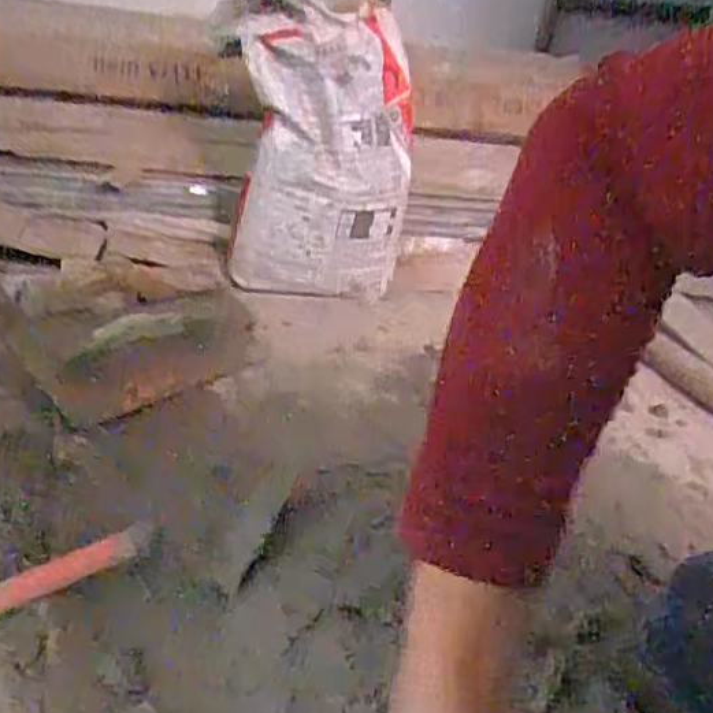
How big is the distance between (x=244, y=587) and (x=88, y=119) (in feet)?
2.407

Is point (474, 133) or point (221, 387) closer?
point (221, 387)

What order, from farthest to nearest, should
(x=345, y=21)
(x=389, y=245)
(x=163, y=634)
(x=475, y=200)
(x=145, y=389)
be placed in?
(x=475, y=200) → (x=389, y=245) → (x=345, y=21) → (x=145, y=389) → (x=163, y=634)

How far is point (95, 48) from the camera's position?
121.3 cm

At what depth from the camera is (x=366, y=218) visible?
1066mm

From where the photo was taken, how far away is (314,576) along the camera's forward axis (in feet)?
2.200

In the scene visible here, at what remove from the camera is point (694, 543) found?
0.844 meters

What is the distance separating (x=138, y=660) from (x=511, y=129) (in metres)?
1.065

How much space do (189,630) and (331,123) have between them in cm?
60.6

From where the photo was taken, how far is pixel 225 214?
1184 mm

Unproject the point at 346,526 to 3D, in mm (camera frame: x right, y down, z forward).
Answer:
(-9, 149, 698)

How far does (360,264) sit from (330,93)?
0.250 m

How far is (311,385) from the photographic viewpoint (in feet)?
3.168

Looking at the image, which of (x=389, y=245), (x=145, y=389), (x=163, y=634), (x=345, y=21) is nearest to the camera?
(x=163, y=634)

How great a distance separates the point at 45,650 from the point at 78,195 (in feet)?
2.279

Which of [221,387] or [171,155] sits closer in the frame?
[221,387]

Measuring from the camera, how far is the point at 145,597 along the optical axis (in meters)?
0.651

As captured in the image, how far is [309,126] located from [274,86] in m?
0.061

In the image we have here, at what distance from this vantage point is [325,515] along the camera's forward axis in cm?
69.6

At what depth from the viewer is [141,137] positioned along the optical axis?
1136 millimetres

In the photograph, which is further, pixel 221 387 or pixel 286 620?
pixel 221 387

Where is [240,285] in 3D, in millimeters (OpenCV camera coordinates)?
(-162, -98, 1115)

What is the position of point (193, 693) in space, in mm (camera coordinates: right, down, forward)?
(-126, 260, 600)
